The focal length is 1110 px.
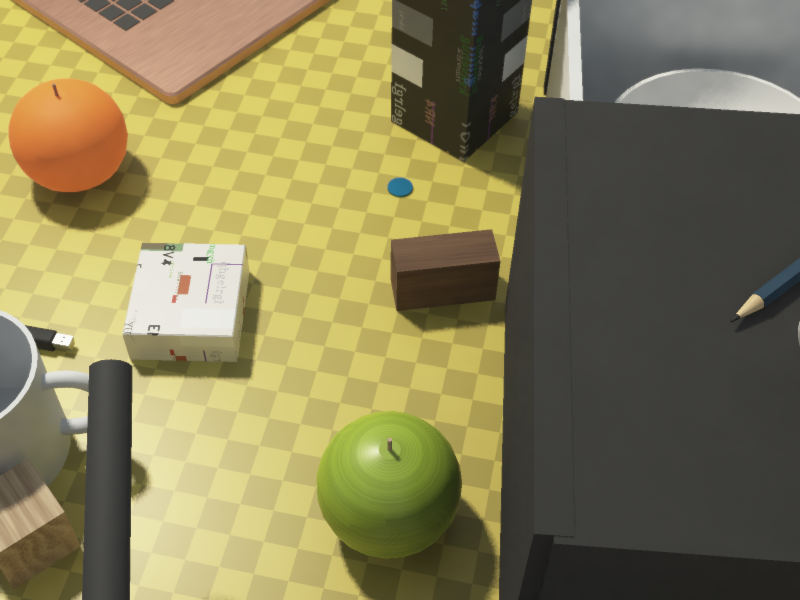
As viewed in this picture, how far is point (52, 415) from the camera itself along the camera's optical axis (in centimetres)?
66.0

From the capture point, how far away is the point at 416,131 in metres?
0.869

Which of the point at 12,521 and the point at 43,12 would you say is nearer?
the point at 12,521

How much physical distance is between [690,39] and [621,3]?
0.062 metres

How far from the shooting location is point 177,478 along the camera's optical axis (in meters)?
0.683

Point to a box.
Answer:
(187, 302)

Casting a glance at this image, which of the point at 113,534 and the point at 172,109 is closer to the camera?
the point at 113,534

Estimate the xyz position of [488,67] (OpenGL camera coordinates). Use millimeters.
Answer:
(64, 168, -804)

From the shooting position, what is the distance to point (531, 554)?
47.4 cm

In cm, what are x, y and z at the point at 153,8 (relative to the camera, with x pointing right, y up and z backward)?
(-21.0, 24.8, -94.7)

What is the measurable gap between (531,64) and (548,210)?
0.389 metres

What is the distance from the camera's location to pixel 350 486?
604mm

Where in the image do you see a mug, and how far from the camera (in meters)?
(35, 407), 0.633 meters

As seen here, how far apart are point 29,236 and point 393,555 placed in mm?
372

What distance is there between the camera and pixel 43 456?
0.660 metres

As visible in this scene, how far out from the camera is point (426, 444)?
616 millimetres

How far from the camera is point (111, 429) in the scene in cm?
54.3

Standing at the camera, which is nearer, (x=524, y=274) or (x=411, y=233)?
(x=524, y=274)

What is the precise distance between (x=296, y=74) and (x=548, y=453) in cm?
52.4
